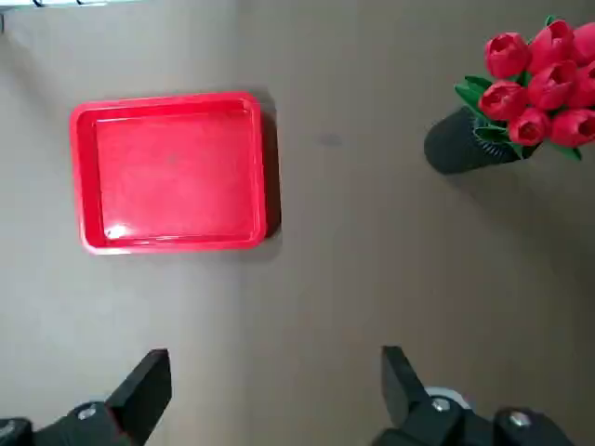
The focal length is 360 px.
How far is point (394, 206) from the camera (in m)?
0.629
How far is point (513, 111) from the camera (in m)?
0.315
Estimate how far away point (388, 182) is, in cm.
62.7
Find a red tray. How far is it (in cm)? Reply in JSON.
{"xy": [170, 177], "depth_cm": 64.1}
